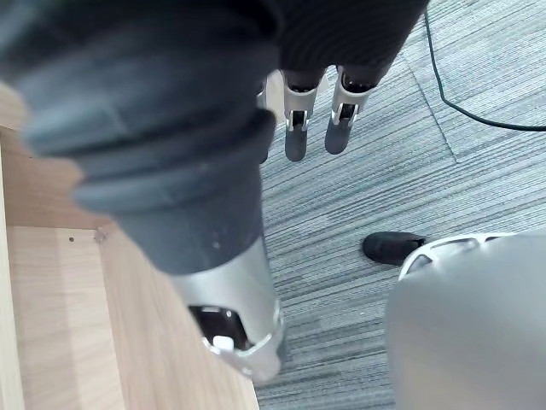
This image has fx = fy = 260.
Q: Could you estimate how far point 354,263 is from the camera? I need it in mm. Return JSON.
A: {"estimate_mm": 578}
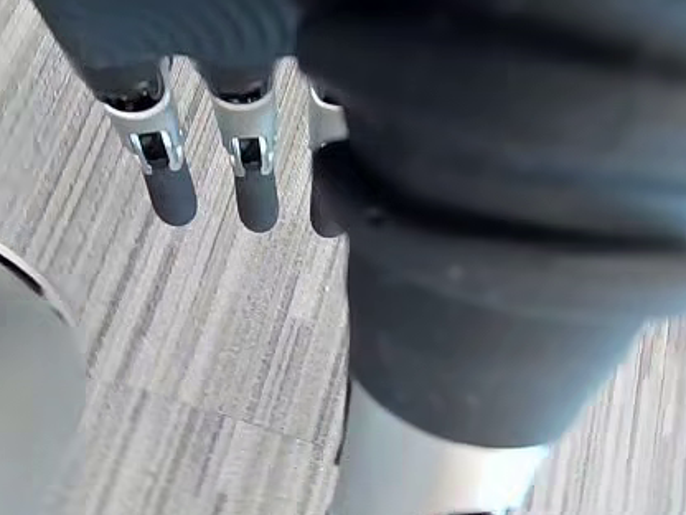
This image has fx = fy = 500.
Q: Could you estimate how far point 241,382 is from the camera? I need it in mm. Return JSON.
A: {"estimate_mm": 632}
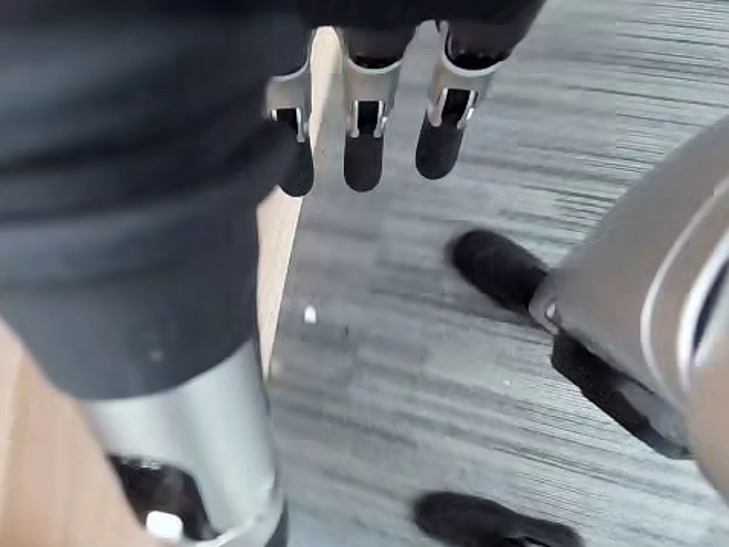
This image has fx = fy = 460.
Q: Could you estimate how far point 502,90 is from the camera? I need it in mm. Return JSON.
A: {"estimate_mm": 591}
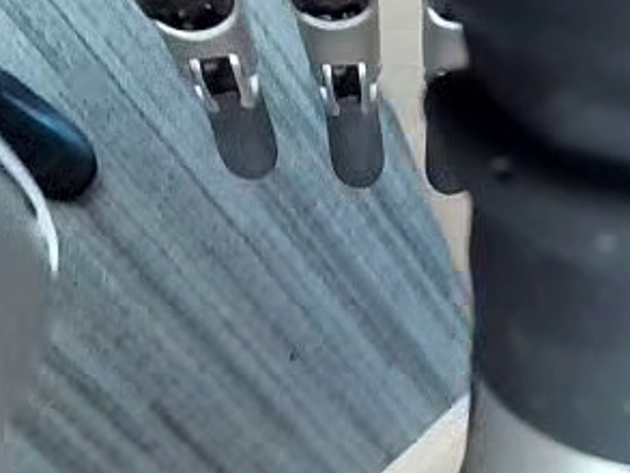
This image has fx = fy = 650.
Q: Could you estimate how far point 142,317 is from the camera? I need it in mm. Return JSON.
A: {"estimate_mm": 614}
